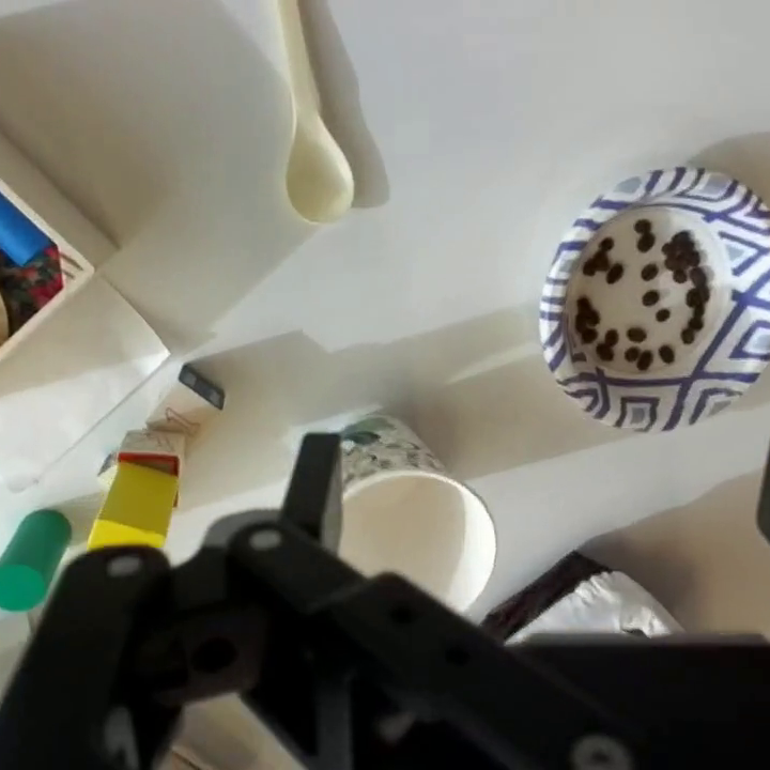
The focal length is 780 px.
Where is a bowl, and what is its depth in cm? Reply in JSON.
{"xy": [667, 290], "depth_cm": 46.9}
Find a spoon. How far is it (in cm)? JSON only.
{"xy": [321, 185], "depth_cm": 41.8}
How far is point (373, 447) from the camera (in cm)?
40.2
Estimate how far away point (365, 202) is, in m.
0.43
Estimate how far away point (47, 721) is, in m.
0.08
